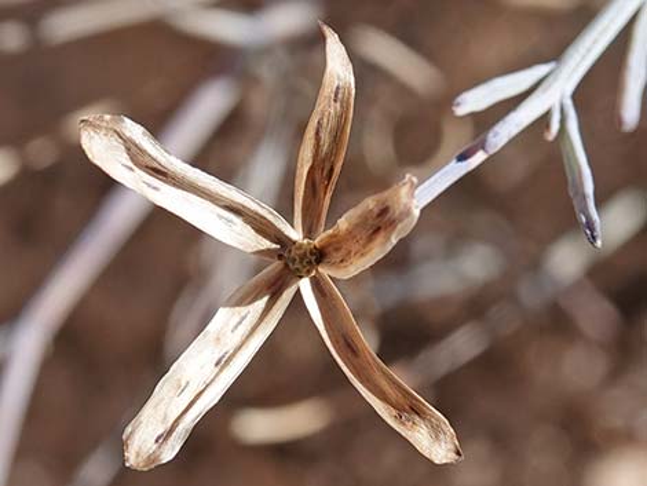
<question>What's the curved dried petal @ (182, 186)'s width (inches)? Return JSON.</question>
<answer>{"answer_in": 0.1}</answer>
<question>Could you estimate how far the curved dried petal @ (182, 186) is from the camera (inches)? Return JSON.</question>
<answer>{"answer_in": 3.6}</answer>
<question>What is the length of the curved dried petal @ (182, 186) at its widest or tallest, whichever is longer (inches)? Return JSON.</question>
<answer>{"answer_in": 0.5}</answer>
